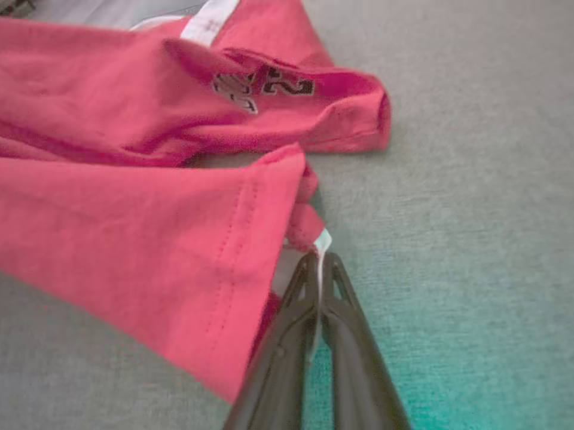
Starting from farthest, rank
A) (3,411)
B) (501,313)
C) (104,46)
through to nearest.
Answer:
(104,46) > (3,411) > (501,313)

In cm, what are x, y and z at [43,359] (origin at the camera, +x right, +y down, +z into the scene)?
(-9.9, 5.9, 12.1)

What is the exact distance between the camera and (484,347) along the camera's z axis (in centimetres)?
8.9

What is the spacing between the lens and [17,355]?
0.409 ft

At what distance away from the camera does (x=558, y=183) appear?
0.367ft

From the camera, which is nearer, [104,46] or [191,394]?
[191,394]

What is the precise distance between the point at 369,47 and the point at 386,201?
121mm

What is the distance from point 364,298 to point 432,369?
33 millimetres

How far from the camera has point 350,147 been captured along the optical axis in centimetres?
14.1

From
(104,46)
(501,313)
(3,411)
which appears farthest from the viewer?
(104,46)

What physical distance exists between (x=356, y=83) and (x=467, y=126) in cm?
5.8

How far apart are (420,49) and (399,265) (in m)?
0.145

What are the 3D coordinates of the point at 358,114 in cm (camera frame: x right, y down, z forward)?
(3.2, -4.5, 13.4)

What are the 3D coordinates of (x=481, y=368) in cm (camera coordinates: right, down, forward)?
(6.4, 5.1, 8.7)

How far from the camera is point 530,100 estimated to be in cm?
13.9

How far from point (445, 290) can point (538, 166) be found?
0.239ft

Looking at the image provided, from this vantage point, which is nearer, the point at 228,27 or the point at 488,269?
the point at 488,269

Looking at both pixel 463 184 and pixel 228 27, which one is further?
pixel 228 27

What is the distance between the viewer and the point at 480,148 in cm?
12.9

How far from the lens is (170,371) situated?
108 mm

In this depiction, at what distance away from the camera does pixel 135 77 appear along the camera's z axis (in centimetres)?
14.8

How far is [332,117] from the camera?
13.5 cm
